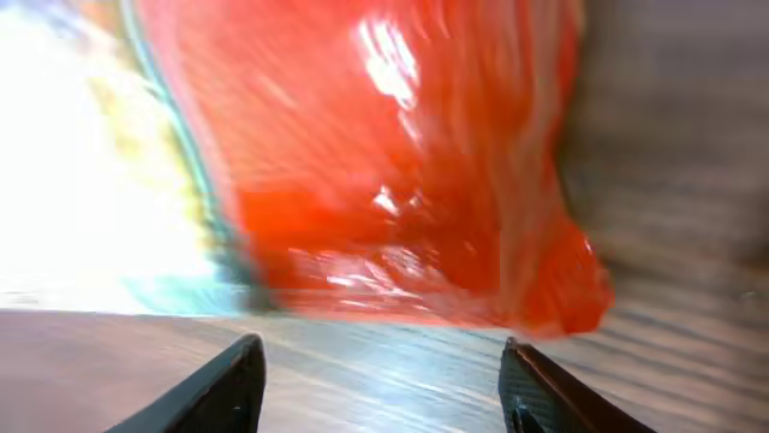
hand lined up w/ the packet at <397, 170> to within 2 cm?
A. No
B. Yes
A

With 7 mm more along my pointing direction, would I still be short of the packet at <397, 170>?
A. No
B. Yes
B

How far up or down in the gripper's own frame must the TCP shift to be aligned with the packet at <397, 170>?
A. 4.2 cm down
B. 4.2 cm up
B

